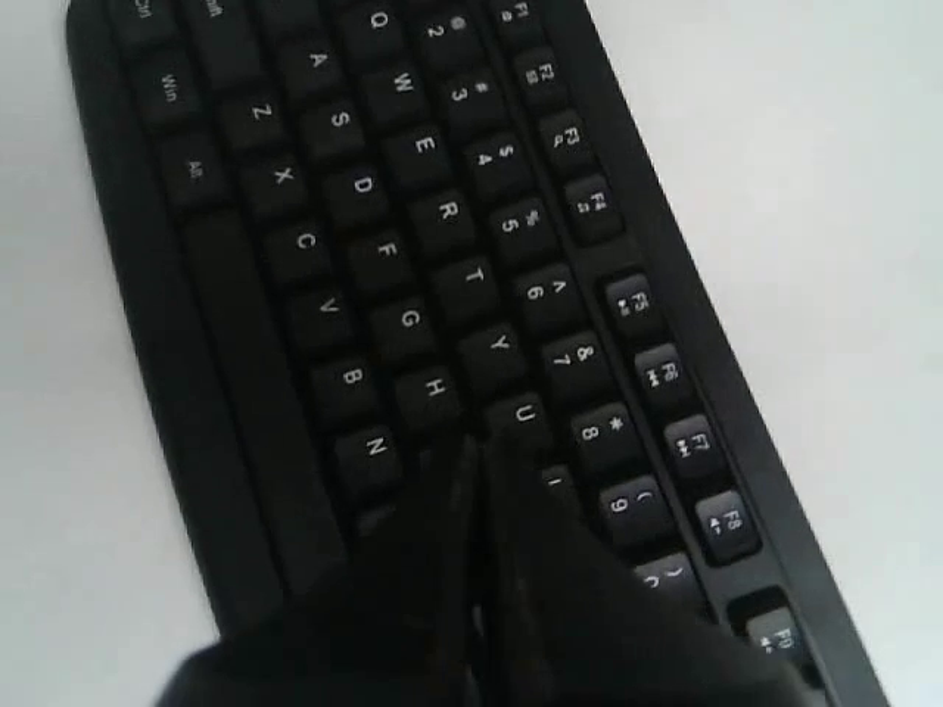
> What distance is the keyboard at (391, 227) from the camera at?
~7.3 inches
> what correction lines the end effector up with the keyboard? horizontal and vertical
left 0.8 inches, then up 1.2 inches
